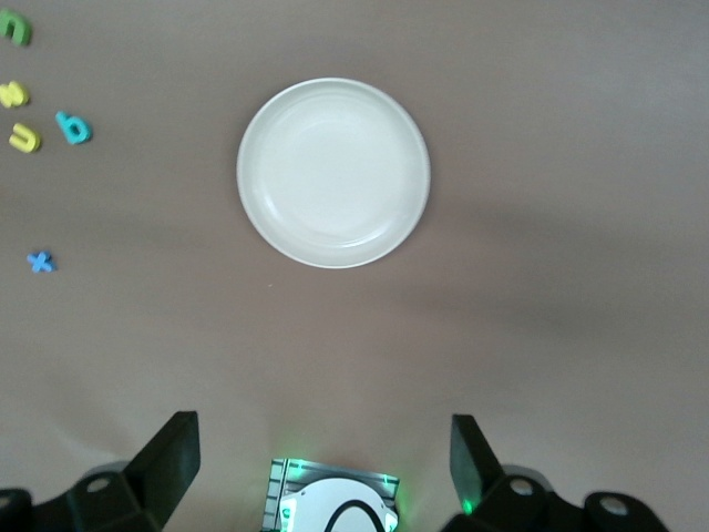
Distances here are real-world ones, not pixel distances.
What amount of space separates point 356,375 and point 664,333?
39.5cm

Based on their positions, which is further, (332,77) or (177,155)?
(177,155)

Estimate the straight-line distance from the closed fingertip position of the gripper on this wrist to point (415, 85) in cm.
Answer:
36.8

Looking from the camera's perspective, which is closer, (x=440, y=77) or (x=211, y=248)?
(x=440, y=77)

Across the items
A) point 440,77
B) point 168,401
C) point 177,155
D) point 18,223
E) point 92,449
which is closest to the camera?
point 440,77

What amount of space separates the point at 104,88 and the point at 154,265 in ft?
0.658

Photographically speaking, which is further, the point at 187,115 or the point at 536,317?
the point at 536,317

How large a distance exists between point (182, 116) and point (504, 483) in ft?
1.511

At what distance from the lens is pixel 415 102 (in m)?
0.437

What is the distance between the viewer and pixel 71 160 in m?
0.471

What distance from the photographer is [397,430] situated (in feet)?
2.006

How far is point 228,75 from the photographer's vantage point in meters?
0.432

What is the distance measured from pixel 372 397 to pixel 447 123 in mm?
366

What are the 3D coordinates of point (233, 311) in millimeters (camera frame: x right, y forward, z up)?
(-157, 543, -56)

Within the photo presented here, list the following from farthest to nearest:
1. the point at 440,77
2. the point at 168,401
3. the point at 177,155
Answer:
the point at 168,401
the point at 177,155
the point at 440,77

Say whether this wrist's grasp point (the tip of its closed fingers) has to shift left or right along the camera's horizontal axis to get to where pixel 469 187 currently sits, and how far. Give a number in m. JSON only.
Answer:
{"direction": "right", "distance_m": 0.133}

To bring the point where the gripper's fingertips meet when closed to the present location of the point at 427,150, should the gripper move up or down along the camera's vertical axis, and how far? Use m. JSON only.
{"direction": "up", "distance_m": 0.185}

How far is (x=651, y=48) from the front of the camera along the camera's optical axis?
1.346 feet

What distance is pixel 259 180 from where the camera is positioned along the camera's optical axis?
46.3 centimetres

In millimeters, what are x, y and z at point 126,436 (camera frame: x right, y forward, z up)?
(-344, 634, -251)

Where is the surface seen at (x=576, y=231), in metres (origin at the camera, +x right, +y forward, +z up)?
(0.250, 0.486, 0.042)

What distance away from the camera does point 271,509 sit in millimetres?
681

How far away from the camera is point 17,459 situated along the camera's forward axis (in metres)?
0.660

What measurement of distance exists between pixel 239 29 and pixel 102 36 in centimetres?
13.8

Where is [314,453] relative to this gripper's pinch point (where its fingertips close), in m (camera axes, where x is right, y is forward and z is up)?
(-0.054, 0.472, -0.217)

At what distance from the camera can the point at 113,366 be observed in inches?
22.95

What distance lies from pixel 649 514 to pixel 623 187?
45.7cm
